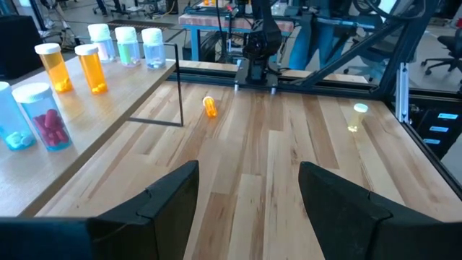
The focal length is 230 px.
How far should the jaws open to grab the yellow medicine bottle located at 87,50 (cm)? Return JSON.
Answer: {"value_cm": 2}
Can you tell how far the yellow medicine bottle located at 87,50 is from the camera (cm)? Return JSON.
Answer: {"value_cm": 30}
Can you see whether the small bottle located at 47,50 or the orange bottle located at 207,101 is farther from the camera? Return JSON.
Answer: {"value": "orange bottle"}
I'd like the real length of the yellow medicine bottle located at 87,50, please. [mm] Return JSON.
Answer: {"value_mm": 66}
